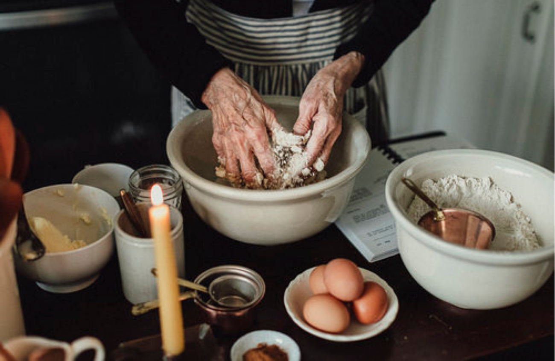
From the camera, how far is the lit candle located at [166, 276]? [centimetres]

90.3 centimetres

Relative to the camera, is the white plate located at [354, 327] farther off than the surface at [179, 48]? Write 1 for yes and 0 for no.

0

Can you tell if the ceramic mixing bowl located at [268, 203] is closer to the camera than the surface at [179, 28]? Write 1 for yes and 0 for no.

1

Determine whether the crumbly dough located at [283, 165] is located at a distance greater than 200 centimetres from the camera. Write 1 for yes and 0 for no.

0

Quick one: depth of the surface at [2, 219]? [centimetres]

90.6 centimetres

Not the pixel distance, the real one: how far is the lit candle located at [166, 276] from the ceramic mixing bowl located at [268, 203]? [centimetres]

22.7 centimetres

